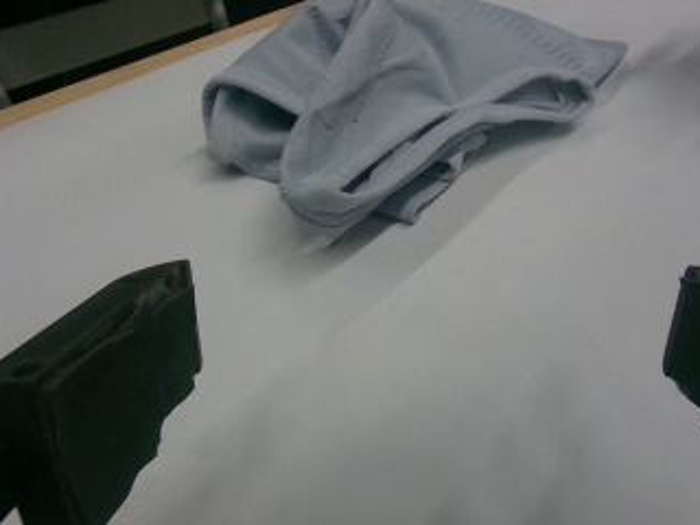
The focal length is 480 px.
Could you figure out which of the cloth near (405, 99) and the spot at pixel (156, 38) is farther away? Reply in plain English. Between the spot at pixel (156, 38) and the cloth near (405, 99), the one that lies farther from the camera is the spot at pixel (156, 38).
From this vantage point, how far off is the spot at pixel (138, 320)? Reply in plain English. The camera depth at the spot at pixel (138, 320) is 0.076 m.
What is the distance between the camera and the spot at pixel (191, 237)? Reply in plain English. Along the camera's viewing axis, the spot at pixel (191, 237) is 0.256 m out.
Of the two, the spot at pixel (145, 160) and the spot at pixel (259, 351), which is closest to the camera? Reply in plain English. Of the spot at pixel (145, 160) and the spot at pixel (259, 351), the camera is closer to the spot at pixel (259, 351).
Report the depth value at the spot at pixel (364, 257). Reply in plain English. In this image, the depth of the spot at pixel (364, 257) is roughly 0.230 m.
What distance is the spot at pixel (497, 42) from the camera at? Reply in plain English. The depth of the spot at pixel (497, 42) is 0.281 m.
